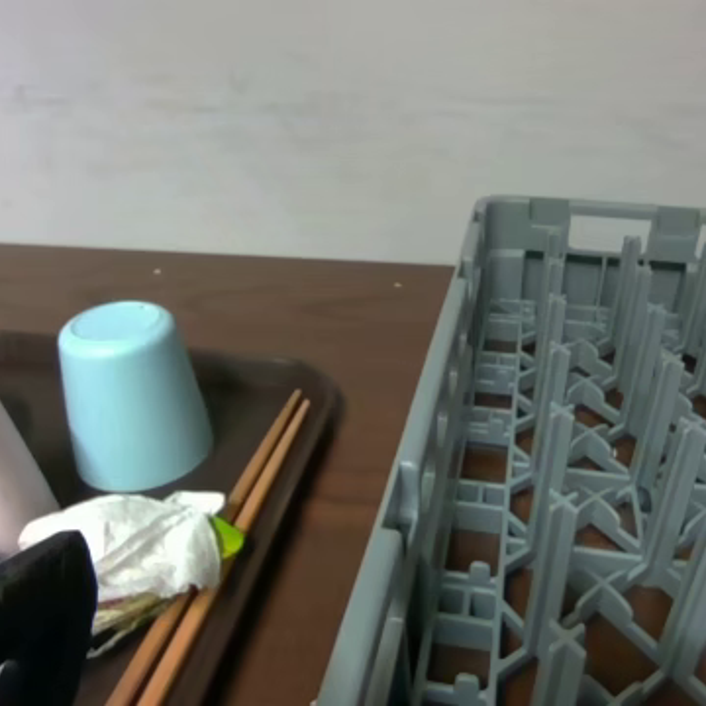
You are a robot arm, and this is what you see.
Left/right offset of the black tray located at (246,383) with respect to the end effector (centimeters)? left by 12.1
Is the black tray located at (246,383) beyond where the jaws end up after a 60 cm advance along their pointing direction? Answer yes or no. no
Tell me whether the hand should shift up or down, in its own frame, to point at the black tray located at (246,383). down
